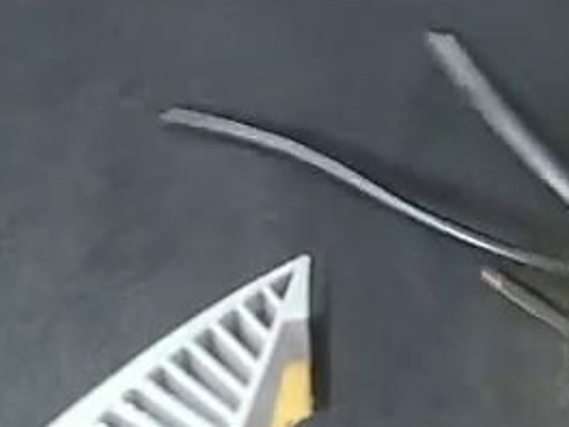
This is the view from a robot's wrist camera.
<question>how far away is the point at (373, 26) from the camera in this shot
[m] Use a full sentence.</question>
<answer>The camera is separated from the point at (373, 26) by 0.198 metres.</answer>
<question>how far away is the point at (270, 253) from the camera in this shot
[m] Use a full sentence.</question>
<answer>The camera is separated from the point at (270, 253) by 0.208 metres.</answer>
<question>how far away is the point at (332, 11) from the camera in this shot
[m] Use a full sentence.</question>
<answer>The camera is separated from the point at (332, 11) by 0.200 metres.</answer>
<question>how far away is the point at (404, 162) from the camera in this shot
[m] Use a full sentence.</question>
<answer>The camera is separated from the point at (404, 162) by 0.199 metres.</answer>
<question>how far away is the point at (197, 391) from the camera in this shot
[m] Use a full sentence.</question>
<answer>The camera is separated from the point at (197, 391) by 0.103 metres.</answer>
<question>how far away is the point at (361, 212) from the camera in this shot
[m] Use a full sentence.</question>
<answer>The camera is separated from the point at (361, 212) by 0.202 metres.</answer>
